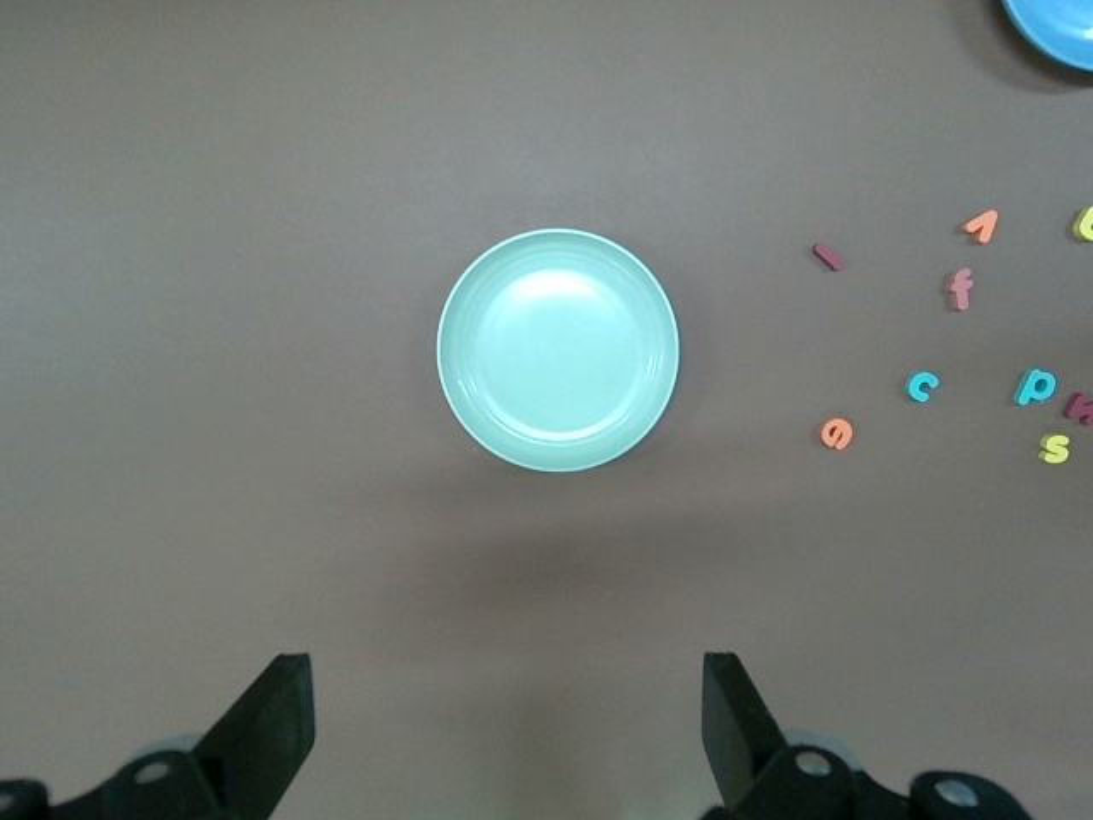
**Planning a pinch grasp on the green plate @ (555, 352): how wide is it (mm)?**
~197 mm

